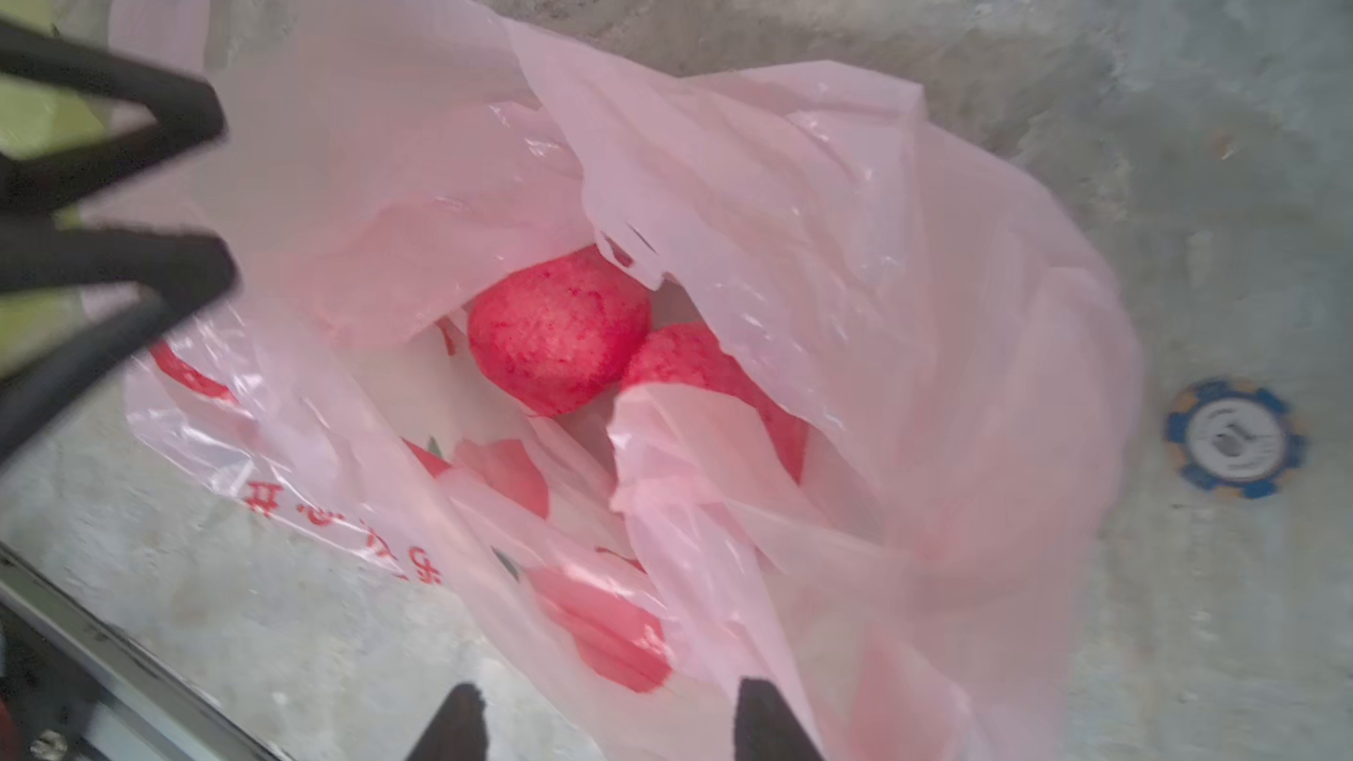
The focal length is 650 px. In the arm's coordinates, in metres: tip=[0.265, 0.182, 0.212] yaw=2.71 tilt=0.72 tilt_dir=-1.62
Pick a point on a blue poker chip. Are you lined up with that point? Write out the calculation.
Blue poker chip: at (1236, 439)
Spot straight below the gripper: (759, 547)
Offset right in the image ≈ 0.175 m
Offset up in the image ≈ 0.043 m
Image right, in the arm's axes = (cos(yaw), sin(yaw)) = (cos(2.71), sin(2.71)) = (-0.908, 0.418)
Image up, in the arm's axes = (-sin(yaw), cos(yaw)) = (-0.418, -0.908)
Move = offset right × image right + offset up × image up = 0.175 × (-0.908, 0.418) + 0.043 × (-0.418, -0.908) = (-0.177, 0.034) m
New position = tip + move = (0.265, 0.182) + (-0.177, 0.034) = (0.088, 0.216) m
Length of the move = √((-0.177)² + 0.034²) = 0.180 m
Lined up (within 0.02 m)? 0.180 ≥ 0.02, so no
